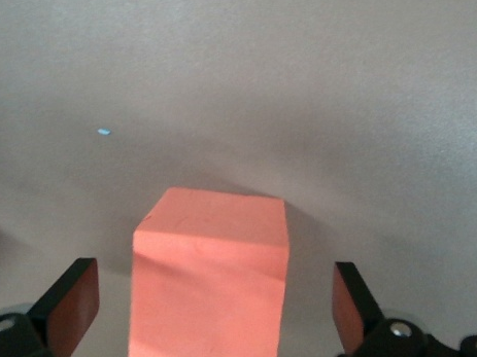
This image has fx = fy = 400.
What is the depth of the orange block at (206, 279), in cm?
16.1
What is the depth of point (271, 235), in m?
0.17
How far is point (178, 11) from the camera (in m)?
0.20
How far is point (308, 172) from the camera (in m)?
0.21
